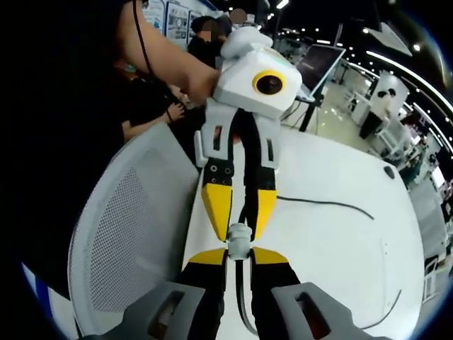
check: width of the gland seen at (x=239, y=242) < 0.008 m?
nope
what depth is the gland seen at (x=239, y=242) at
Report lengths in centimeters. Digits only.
11.1
